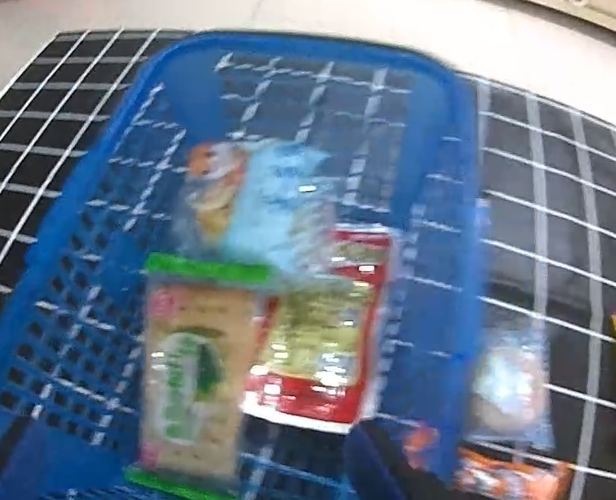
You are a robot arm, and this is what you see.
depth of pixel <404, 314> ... 0.26 metres
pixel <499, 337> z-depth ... 0.27 metres
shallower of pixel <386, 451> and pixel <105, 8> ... pixel <386, 451>
